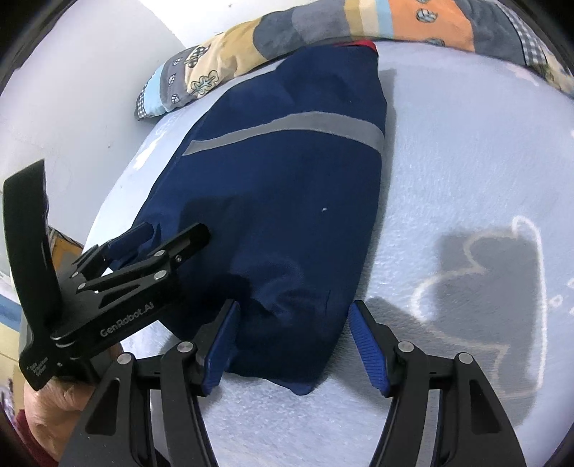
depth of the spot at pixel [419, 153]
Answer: 15 cm
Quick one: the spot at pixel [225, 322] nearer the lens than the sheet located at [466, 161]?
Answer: yep
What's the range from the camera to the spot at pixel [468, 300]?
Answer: 10 cm
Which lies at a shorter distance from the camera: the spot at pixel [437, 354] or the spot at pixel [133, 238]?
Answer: the spot at pixel [437, 354]
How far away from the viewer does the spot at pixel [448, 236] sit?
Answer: 12 cm
